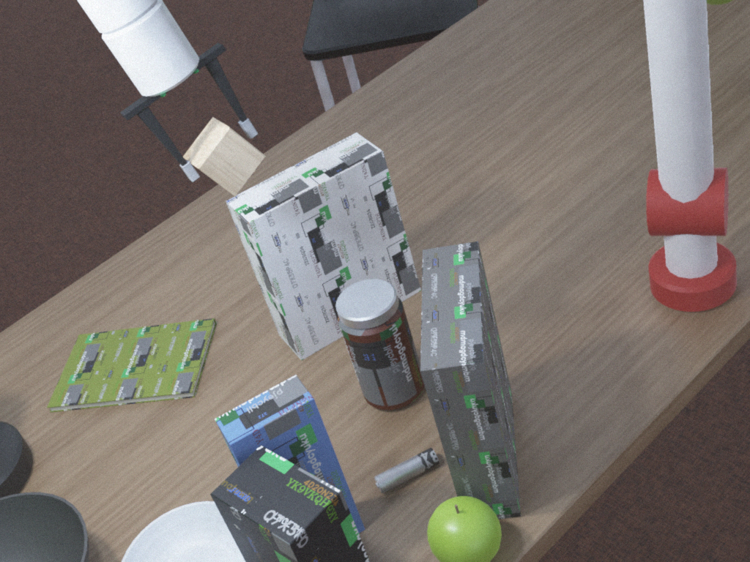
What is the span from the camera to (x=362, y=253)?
3.927 feet

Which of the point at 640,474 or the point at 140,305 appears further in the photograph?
the point at 640,474

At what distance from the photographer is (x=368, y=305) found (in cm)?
105.8

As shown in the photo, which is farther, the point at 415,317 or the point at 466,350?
the point at 415,317

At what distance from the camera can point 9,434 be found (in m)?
1.194

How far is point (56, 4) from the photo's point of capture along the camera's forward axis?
4564 millimetres

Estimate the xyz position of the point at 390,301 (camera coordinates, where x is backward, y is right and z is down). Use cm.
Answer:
(-105.5, 1.6, 2.0)

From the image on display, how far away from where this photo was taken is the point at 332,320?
122.1cm

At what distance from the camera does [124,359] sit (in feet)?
4.234

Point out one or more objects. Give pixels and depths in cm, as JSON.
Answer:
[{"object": "book", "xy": [134, 366], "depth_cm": 127.6}, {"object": "block", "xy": [224, 156], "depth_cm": 90.9}]

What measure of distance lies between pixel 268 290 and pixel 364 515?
292 mm

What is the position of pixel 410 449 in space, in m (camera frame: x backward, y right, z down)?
(-1.081, 0.037, 0.174)

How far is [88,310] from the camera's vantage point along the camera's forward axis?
1403 millimetres

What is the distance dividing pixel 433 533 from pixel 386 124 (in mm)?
807

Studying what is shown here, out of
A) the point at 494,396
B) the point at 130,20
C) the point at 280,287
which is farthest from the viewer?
the point at 280,287

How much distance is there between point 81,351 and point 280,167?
424 mm

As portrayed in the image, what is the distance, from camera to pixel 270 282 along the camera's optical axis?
1.152 metres

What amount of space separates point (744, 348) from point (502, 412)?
131.5cm
